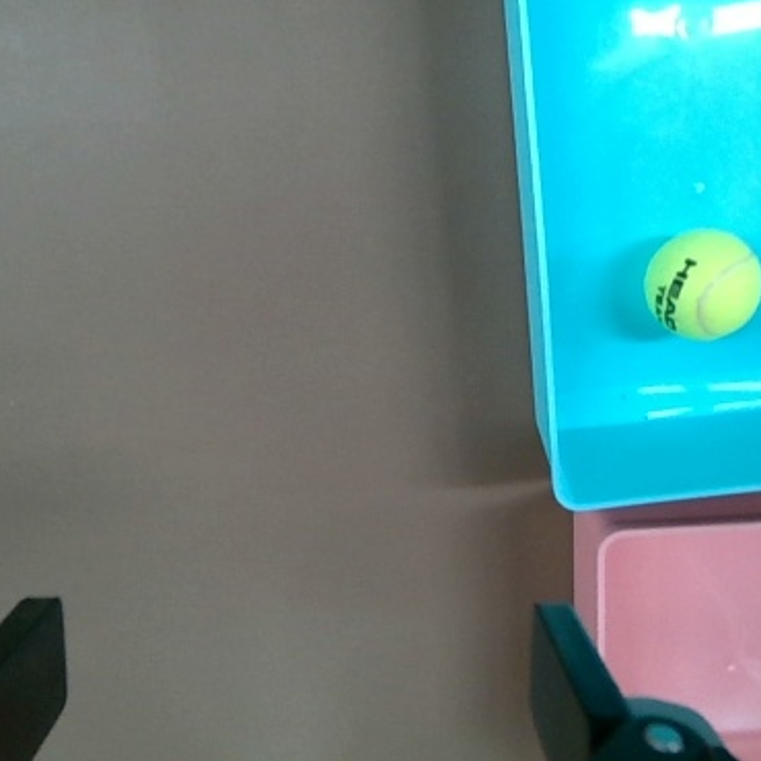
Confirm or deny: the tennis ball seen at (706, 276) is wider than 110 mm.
No
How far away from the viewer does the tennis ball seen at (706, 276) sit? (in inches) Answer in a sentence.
From the viewpoint of this photo, the tennis ball seen at (706, 276) is 17.8 in away.
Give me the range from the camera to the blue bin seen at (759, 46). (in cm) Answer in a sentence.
Looking through the camera, the blue bin seen at (759, 46) is about 47.9 cm away.
